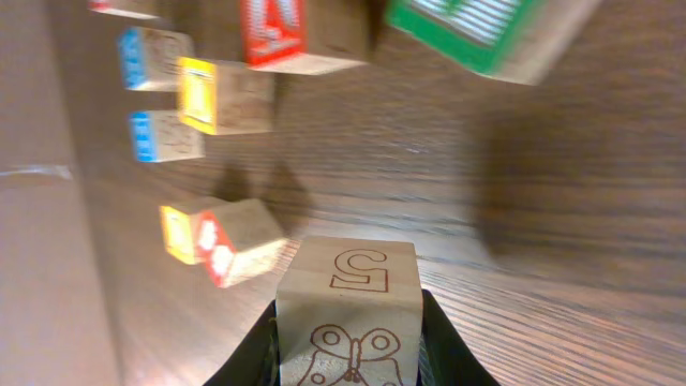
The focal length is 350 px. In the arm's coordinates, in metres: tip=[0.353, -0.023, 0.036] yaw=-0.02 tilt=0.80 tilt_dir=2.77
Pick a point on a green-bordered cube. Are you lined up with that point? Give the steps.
Green-bordered cube: pixel (506, 36)
Spot straight below the gripper: (422, 271)
Gap right in the picture ≈ 0.034 m
Gap up in the picture ≈ 0.069 m
Picture right, in the arm's axes = (cos(yaw), sin(yaw)) = (cos(-0.02), sin(-0.02)) = (1.000, -0.020)
Picture up, in the arm's axes = (-sin(yaw), cos(yaw)) = (0.020, 1.000)
Move = gap right × picture right + gap up × picture up = 0.034 × (1.000, -0.020) + 0.069 × (0.020, 1.000) = (0.035, 0.068) m
Target = tip + move = (0.353, -0.023) + (0.035, 0.068) = (0.388, 0.045) m
Distance to move = √(0.035² + 0.068²) = 0.076 m
Lined up (within 0.02 m)? 0.076 ≥ 0.02, so no
